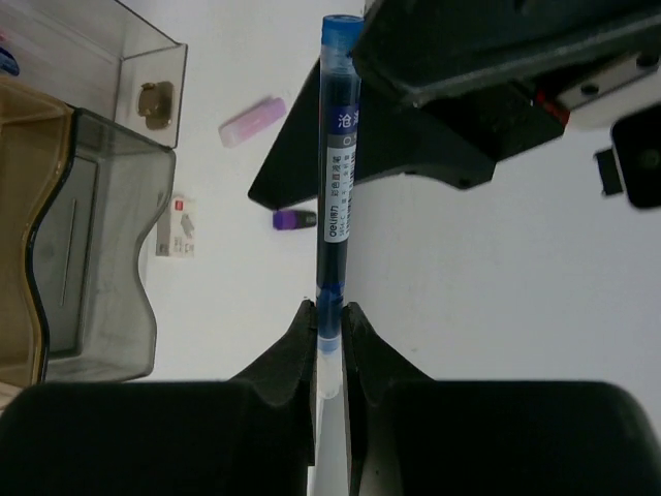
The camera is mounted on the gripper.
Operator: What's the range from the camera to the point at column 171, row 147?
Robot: 11.5 in.
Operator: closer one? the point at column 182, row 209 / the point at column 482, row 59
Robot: The point at column 482, row 59.
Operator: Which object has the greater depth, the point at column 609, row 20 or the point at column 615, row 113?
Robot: The point at column 615, row 113.
